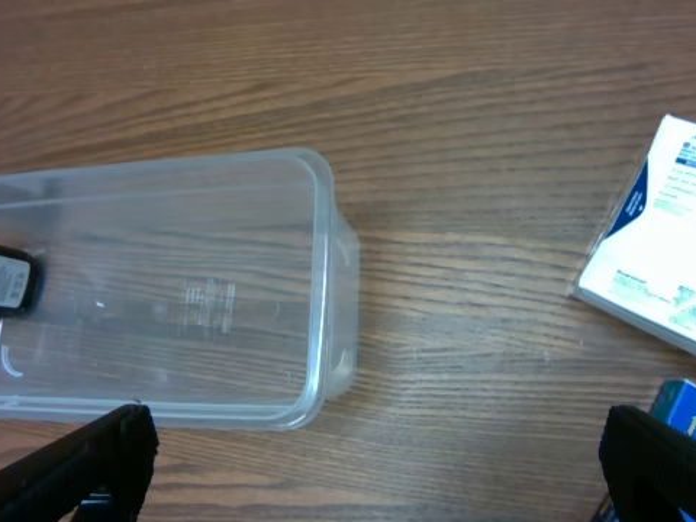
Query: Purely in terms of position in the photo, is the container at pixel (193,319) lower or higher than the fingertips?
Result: Higher
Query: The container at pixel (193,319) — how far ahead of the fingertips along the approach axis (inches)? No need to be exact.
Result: About 8 in
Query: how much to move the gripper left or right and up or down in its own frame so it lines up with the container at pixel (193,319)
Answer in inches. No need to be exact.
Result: Left by 5 in and down by 4 in
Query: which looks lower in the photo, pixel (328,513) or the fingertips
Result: Pixel (328,513)
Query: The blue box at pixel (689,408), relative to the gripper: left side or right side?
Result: Right
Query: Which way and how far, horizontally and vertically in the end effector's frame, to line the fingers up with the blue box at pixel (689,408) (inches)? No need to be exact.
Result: Right by 6 in and down by 4 in
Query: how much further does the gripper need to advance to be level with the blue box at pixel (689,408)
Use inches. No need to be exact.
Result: About 4 in
